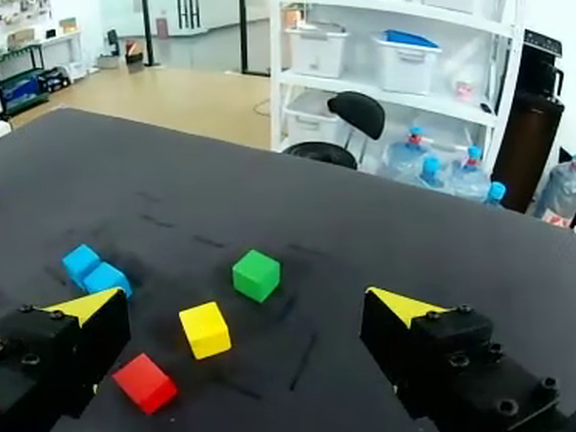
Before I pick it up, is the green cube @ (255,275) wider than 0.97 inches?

yes

